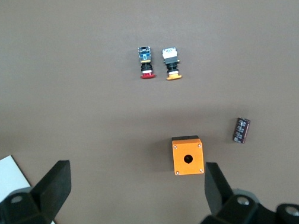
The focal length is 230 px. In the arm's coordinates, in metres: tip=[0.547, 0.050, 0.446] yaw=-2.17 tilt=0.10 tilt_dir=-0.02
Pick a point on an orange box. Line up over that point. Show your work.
Orange box: pixel (188, 156)
Spot straight below the gripper: (158, 101)
Error right in the image: about 0.074 m
Error up in the image: about -0.136 m
Image right, in the arm's axes = (cos(yaw), sin(yaw)) = (cos(-2.17), sin(-2.17)) = (-0.564, -0.826)
Image up, in the arm's axes = (-sin(yaw), cos(yaw)) = (0.826, -0.564)
Move = error right * image right + error up * image up = 0.074 * (-0.564, -0.826) + (-0.136) * (0.826, -0.564) = (-0.154, 0.016) m
Goal = tip + move = (0.547, 0.050) + (-0.154, 0.016) = (0.393, 0.066) m
Distance to move = sqrt((-0.154)^2 + 0.016^2) = 0.155 m
Lined up already (within 0.02 m)? 0.155 >= 0.02, so no
